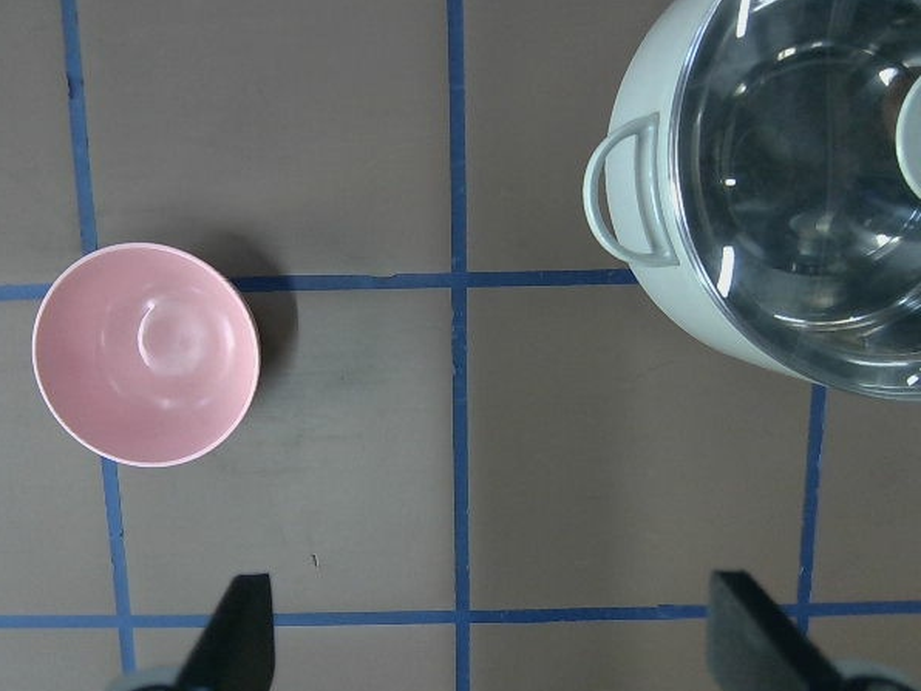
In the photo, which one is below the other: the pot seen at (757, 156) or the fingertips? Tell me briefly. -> The fingertips appear below the pot seen at (757, 156) in the photo.
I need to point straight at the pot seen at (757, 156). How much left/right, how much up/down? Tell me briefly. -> That's 6.8 inches to the right and 5.2 inches up.
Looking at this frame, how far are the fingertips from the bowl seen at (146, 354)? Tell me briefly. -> About 14.6 inches.
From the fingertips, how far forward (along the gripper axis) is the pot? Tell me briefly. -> Estimated 10.2 inches.
